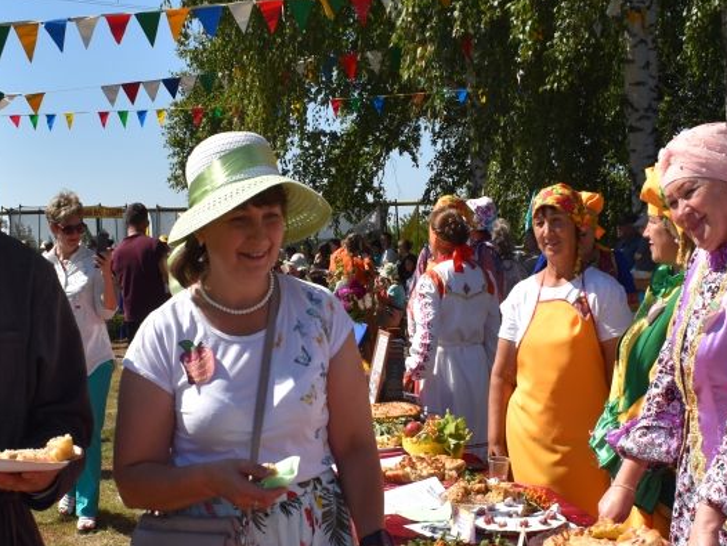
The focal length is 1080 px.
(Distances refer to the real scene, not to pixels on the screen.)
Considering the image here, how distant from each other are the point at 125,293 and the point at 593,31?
16.5ft

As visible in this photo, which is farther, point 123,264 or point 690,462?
point 123,264

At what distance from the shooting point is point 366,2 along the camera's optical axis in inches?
483

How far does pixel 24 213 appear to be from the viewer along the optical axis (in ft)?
86.5

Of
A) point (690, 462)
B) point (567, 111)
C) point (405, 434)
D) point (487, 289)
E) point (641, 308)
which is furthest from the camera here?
point (567, 111)

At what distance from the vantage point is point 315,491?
2.31 metres

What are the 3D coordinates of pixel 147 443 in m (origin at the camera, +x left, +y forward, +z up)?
(0.46, 2.25, -0.36)

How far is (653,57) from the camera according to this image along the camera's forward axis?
1149 cm

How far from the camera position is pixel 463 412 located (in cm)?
632

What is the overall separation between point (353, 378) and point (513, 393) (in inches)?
99.1

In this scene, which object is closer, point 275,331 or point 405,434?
point 275,331

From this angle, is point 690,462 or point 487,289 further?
point 487,289

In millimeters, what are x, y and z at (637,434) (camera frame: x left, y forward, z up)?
(-760, 2954, -449)

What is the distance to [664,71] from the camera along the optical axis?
17.0m

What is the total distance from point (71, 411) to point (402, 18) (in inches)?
344

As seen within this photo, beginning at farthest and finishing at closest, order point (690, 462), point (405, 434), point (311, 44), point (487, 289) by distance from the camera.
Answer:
point (311, 44) → point (487, 289) → point (405, 434) → point (690, 462)

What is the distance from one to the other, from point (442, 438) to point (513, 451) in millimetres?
423

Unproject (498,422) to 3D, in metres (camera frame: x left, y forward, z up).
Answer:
(-0.63, 5.00, -0.70)

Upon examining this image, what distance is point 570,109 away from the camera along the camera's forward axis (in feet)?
46.4

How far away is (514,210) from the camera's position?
47.7 ft

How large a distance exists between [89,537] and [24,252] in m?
4.69

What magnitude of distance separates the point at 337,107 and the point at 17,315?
717 inches

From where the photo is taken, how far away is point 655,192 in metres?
3.34
